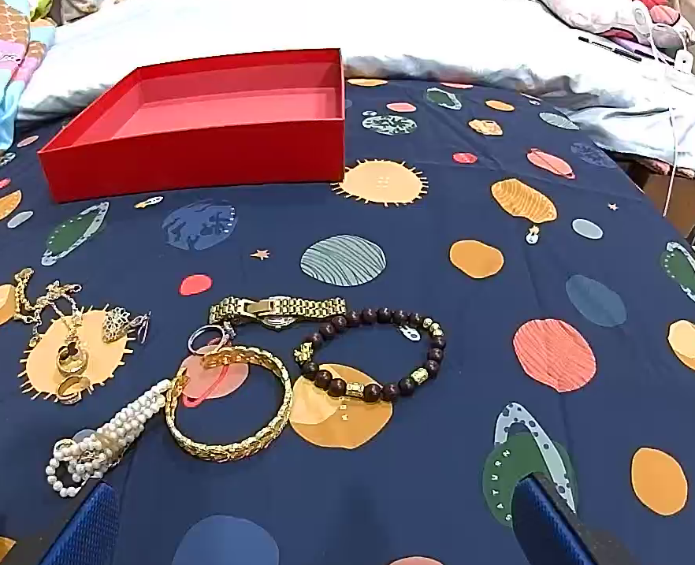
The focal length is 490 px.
Guess how far the surface at 140,514 is from the lens. Answer: 0.166 metres
Estimate depth: the surface at 46,351. Answer: 0.231 metres
How far from the camera would you say the surface at 578,367 is? Answer: 0.227 metres
distance from camera to the surface at 82,358? Answer: 0.228 metres
Straight-line distance, the surface at 198,547 to the surface at 140,514? Answer: 0.029 metres
